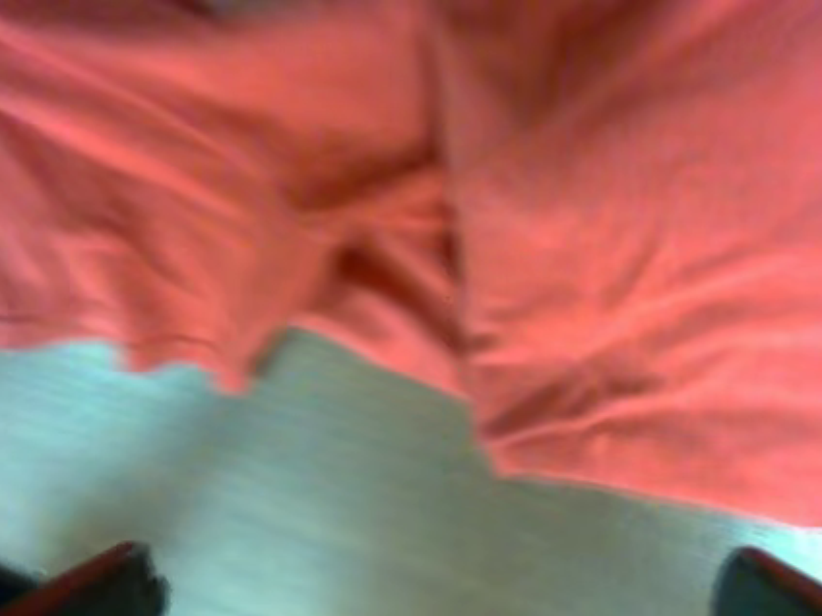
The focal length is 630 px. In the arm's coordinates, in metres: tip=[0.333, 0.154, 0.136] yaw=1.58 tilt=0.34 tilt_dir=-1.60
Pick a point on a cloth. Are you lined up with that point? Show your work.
Cloth: pixel (621, 210)
Where the gripper would land: (555, 336)
Gap right in the picture ≈ 0.014 m
Gap up in the picture ≈ 0.040 m
Picture right, in the arm's axes = (cos(yaw), sin(yaw)) = (cos(1.58), sin(1.58)) = (-0.009, 1.000)
Picture up, in the arm's axes = (-sin(yaw), cos(yaw)) = (-1.000, -0.009)
Move = gap right × picture right + gap up × picture up = 0.014 × (-0.009, 1.000) + 0.040 × (-1.000, -0.009) = (-0.040, 0.014) m
Goal = tip + move = (0.333, 0.154) + (-0.040, 0.014) = (0.293, 0.168) m
Length of the move = √((-0.040)² + 0.014²) = 0.042 m
Lined up (within 0.02 m)? 0.042 ≥ 0.02, so no
